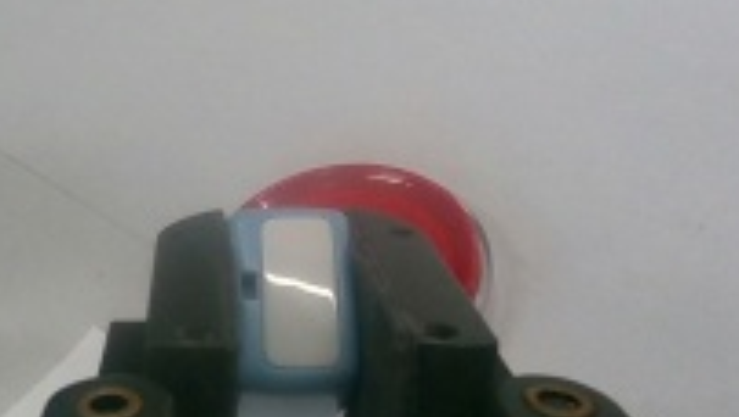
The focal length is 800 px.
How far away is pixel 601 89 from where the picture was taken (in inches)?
10.80

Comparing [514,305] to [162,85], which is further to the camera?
[162,85]

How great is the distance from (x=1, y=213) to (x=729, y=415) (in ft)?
0.767

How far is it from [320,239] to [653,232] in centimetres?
15.6

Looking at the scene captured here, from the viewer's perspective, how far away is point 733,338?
204 mm

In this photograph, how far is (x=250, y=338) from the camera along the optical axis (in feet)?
0.292

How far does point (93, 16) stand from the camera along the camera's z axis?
0.368 metres

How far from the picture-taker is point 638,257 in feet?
0.738

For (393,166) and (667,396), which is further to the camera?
(393,166)

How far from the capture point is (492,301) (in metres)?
0.220

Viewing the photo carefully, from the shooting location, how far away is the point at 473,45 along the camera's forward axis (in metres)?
0.303

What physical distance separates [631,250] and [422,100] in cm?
9.1

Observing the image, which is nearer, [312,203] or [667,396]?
[667,396]

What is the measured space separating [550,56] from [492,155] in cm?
5.3

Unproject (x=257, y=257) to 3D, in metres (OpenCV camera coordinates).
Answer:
(-0.013, 0.006, 0.094)

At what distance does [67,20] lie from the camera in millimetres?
370

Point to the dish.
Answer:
[422, 213]

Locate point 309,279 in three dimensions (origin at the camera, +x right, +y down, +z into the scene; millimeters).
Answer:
(-7, 8, 94)
